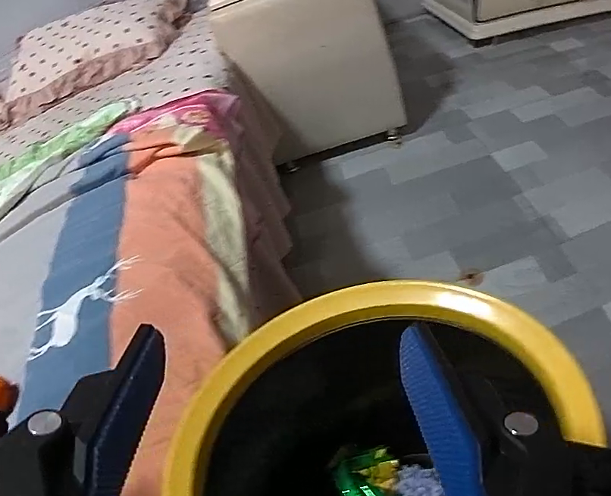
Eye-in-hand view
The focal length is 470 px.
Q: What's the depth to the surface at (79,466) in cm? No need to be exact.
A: 7 cm
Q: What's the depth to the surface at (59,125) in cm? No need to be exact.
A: 133 cm
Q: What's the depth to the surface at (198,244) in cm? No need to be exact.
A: 51 cm
